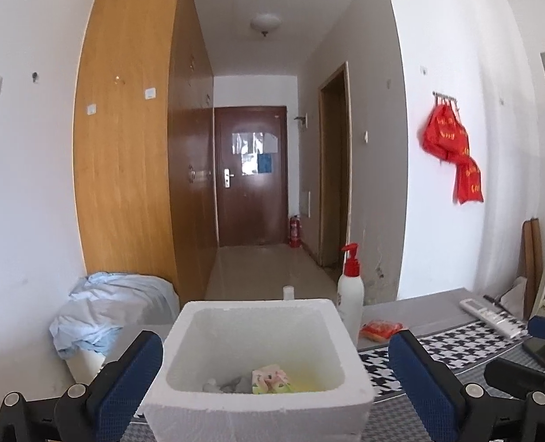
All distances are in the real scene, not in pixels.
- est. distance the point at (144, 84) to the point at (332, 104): 2.02 m
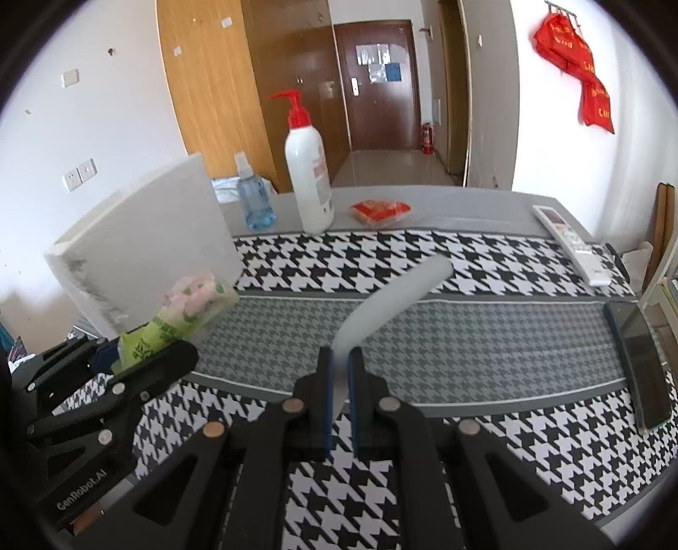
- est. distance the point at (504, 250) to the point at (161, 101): 1.75 m
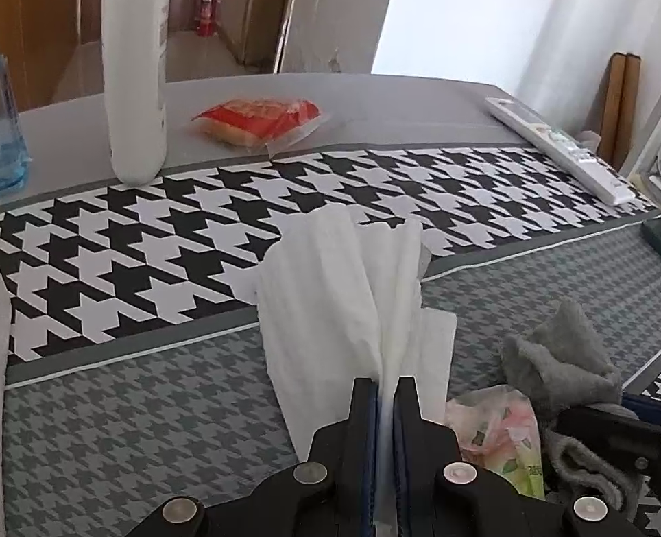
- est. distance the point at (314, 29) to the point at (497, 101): 1.41 m
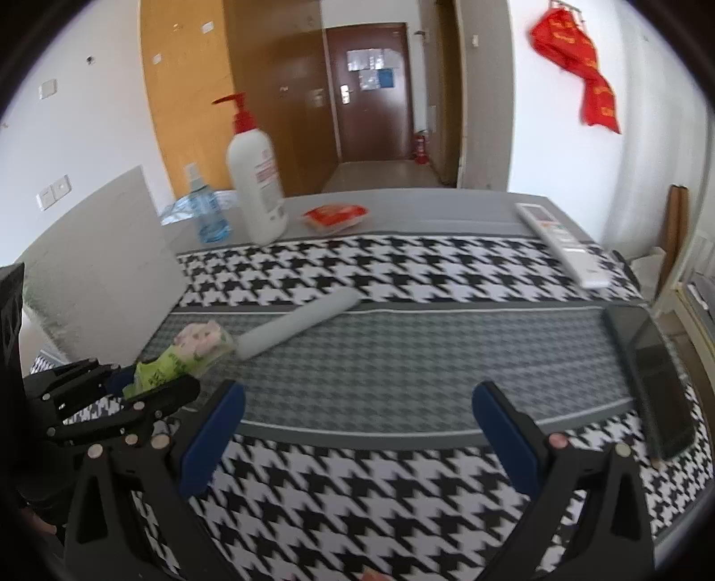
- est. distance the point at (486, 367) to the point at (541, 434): 0.11 m
